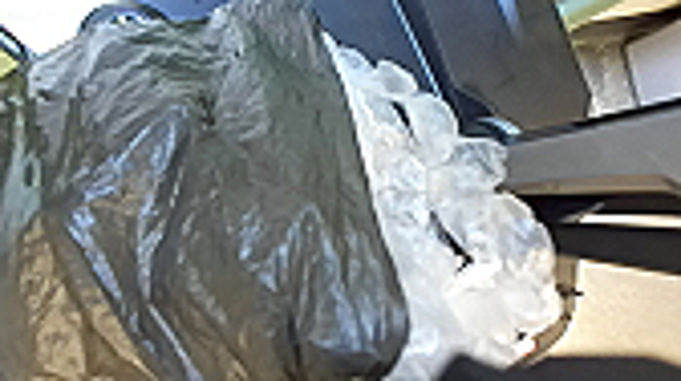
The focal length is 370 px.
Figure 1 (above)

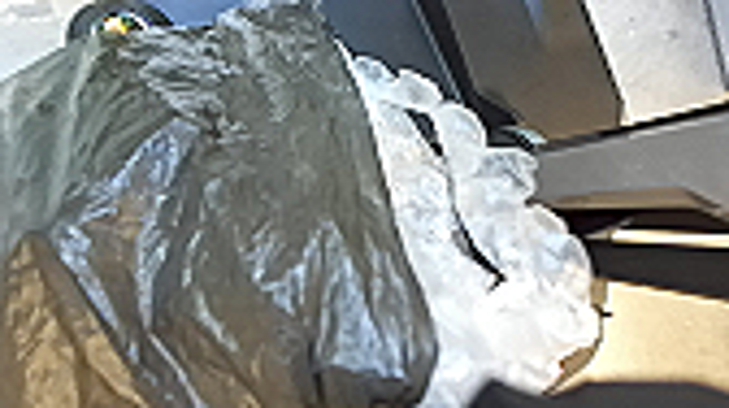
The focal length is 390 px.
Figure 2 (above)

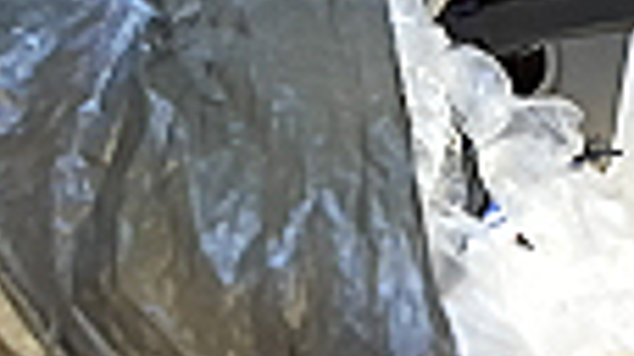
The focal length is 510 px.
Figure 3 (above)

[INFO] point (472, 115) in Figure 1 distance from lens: 48.4 cm.
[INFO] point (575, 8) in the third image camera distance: 24.9 cm.
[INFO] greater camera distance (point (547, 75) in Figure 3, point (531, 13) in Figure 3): Point (547, 75) in Figure 3.
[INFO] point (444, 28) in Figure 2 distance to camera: 50.5 cm.
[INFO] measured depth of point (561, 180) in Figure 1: 17.7 cm.
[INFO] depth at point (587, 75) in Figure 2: 52.0 cm.
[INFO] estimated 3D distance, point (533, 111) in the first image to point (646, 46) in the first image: 86.5 cm.
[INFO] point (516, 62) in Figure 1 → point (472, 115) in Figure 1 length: 11.1 cm.
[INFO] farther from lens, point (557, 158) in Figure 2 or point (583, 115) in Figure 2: Point (583, 115) in Figure 2.
